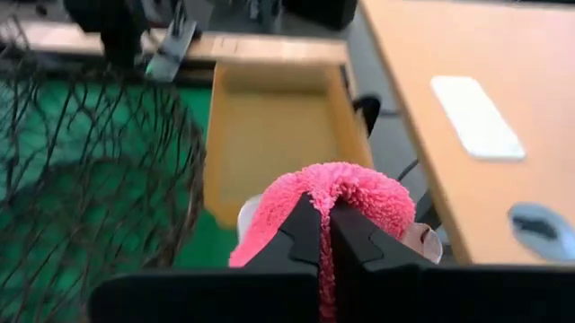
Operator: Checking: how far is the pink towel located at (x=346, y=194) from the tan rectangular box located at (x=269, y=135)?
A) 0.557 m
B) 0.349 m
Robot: B) 0.349 m
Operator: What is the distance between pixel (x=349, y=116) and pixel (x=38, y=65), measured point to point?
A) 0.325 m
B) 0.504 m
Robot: B) 0.504 m
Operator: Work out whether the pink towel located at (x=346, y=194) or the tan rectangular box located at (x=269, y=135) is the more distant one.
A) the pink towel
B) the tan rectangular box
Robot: B) the tan rectangular box
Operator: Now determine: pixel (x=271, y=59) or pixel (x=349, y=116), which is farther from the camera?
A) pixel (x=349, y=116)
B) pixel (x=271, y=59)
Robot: B) pixel (x=271, y=59)
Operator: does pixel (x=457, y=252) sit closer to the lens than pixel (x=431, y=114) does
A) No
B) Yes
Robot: B) Yes
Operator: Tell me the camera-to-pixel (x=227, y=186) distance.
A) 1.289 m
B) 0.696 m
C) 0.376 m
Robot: C) 0.376 m
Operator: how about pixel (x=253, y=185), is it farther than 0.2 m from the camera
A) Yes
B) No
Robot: A) Yes
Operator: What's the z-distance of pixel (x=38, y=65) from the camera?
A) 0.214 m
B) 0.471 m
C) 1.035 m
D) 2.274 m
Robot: B) 0.471 m
